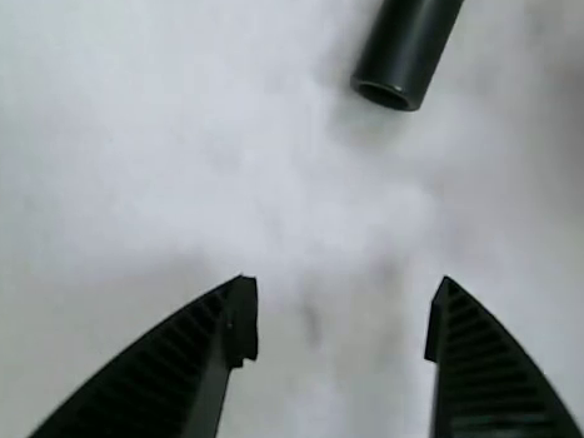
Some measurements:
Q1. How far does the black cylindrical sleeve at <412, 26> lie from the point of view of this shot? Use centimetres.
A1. 12.7 cm

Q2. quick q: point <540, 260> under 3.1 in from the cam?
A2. no

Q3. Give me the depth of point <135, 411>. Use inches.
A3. 3.5 in

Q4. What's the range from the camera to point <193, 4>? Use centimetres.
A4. 15.5 cm

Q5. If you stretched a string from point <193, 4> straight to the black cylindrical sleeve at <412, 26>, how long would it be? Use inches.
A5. 2.5 in

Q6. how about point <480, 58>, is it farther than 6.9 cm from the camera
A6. yes

